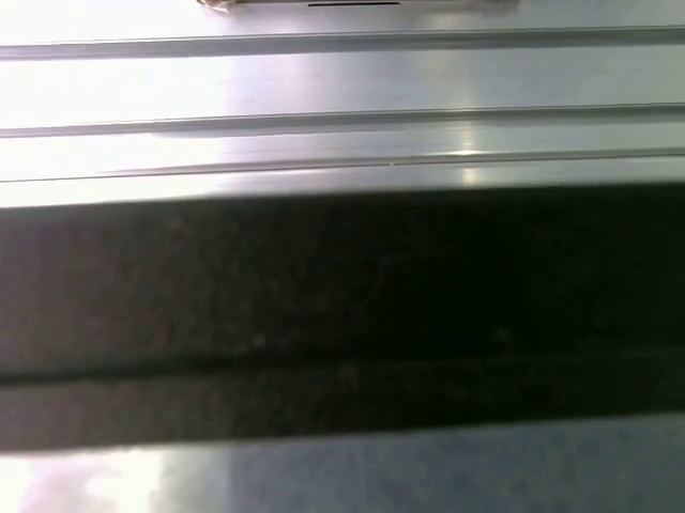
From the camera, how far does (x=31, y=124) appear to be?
0.195m

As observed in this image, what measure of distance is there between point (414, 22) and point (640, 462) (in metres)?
0.217

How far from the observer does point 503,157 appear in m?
0.205

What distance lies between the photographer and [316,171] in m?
0.200

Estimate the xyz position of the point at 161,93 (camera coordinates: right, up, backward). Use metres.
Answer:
(-0.084, 0.079, -0.198)

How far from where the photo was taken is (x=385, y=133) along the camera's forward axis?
20.4 centimetres

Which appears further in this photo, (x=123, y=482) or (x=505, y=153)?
(x=505, y=153)

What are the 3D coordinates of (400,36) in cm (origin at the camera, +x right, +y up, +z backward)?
(2.9, 10.8, -20.4)

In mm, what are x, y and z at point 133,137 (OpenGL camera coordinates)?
(-97, 58, -198)

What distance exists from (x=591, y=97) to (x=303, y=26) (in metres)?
0.145

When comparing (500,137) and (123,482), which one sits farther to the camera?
(500,137)

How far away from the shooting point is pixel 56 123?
0.642 feet

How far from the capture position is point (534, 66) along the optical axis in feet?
0.678

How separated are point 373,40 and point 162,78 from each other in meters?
0.102

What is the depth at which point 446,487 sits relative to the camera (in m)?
0.165

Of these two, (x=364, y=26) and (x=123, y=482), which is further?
(x=364, y=26)

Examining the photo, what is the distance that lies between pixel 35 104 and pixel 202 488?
0.187 metres

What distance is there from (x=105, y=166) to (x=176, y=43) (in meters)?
0.067

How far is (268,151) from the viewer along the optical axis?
0.660ft

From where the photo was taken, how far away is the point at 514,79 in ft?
0.676
